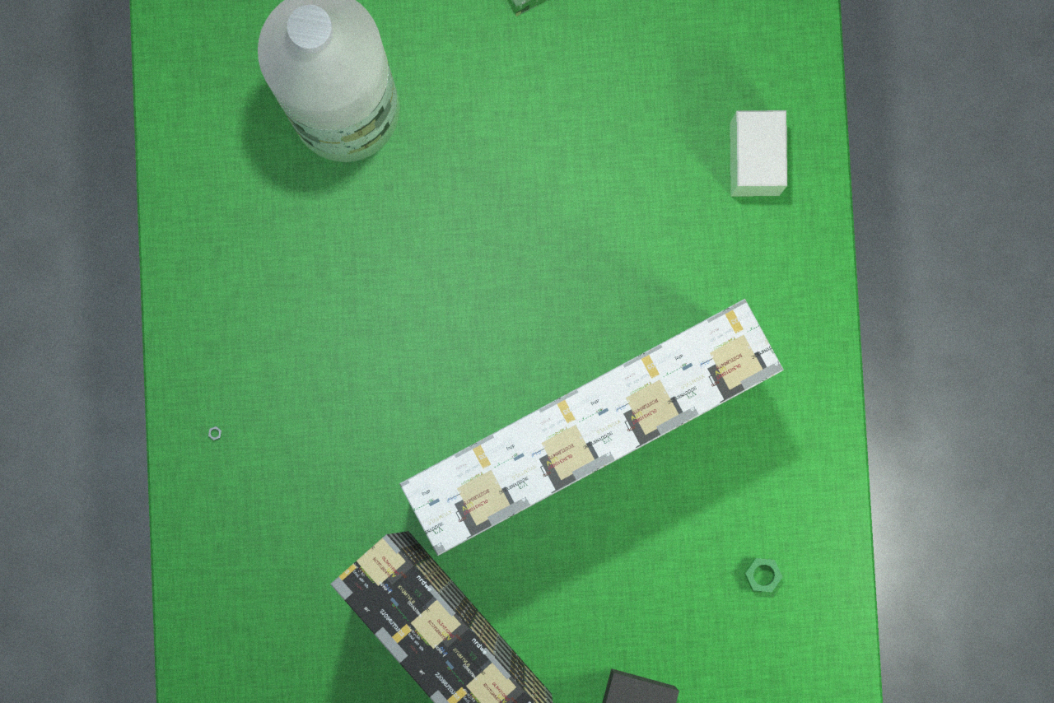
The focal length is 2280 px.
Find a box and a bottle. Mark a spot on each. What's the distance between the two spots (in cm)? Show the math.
Box: at (591, 427), depth ≈ 162.8 cm
Bottle: at (330, 76), depth ≈ 158.1 cm
Difference in the image plane ≈ 30.6 cm
Depth difference = 162.8 − 158.1 = 4.7 cm
Straight-line distance = √(difference in the image plane² + depth difference²) = √(30.6² + 4.7²) = 31.0 cm
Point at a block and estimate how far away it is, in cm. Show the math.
Pixel: (758, 153)
Edge pixels: (758, 110), (758, 195)
Size in the image = 195 − 110 = 85 px
True size ≈ 6.7 cm
Distance = focal length × true size / size in the image = 2280 × 6.7 / 85 = 179.7 cm
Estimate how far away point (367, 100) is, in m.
1.65
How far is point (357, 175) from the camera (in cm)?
184.2
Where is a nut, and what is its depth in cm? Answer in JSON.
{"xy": [774, 579], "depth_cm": 180.5}
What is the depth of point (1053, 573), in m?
2.67
